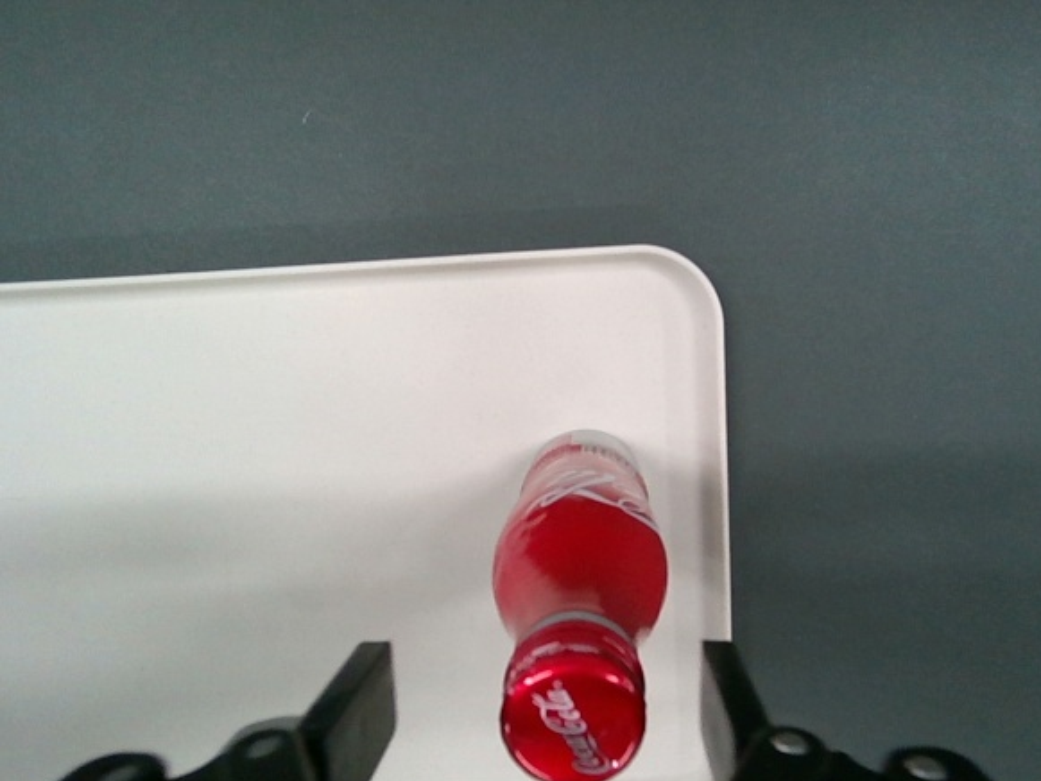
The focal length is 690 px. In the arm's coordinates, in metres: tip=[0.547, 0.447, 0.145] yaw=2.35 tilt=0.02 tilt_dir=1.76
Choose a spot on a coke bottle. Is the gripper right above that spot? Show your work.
Coke bottle: at (577, 581)
Spot straight below the gripper: (538, 668)
Error right in the picture ≈ 0.009 m
Error up in the picture ≈ 0.013 m
Picture right, in the arm's axes = (cos(yaw), sin(yaw)) = (cos(2.35), sin(2.35)) = (-0.703, 0.711)
Picture up, in the arm's axes = (-sin(yaw), cos(yaw)) = (-0.711, -0.703)
Move = error right × picture right + error up × picture up = 0.009 × (-0.703, 0.711) + 0.013 × (-0.711, -0.703) = (-0.016, -0.003) m
New position = tip + move = (0.547, 0.447) + (-0.016, -0.003) = (0.531, 0.444) m
Length of the move = √((-0.016)² + (-0.003)²) = 0.016 m
Lined up (within 0.02 m)? 0.016 < 0.02, so yes
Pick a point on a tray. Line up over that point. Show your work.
Tray: at (271, 464)
Spot straight below the gripper: (538, 668)
Error right in the picture ≈ -0.129 m
Error up in the picture ≈ 0.018 m
Picture right, in the arm's axes = (cos(yaw), sin(yaw)) = (cos(2.35), sin(2.35)) = (-0.703, 0.711)
Picture up, in the arm's axes = (-sin(yaw), cos(yaw)) = (-0.711, -0.703)
Move = error right × picture right + error up × picture up = -0.129 × (-0.703, 0.711) + 0.018 × (-0.711, -0.703) = (0.078, -0.104) m
New position = tip + move = (0.547, 0.447) + (0.078, -0.104) = (0.625, 0.343) m
Length of the move = √(0.078² + (-0.104)²) = 0.130 m
Lined up before moving (within 0.02 m)? 0.130 ≥ 0.02, so no
